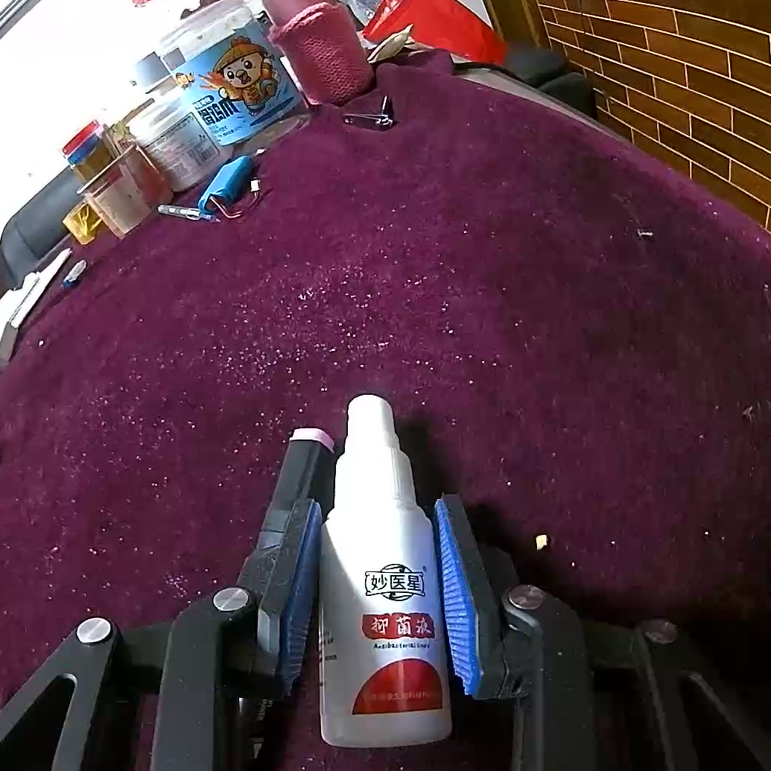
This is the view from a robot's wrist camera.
**Question:** If the camera's axes are x right, y down, z forward, what are the coordinates of the pink-sleeved flask relative to the camera, in centimetres?
**Answer:** (-4.4, -33.7, 34.5)

**Question:** Please provide the camera-relative position of the white spray bottle as an (x, y, z) triple in centimetres, using the convention x right, y down, z forward.
**Answer:** (0.3, 4.1, 9.3)

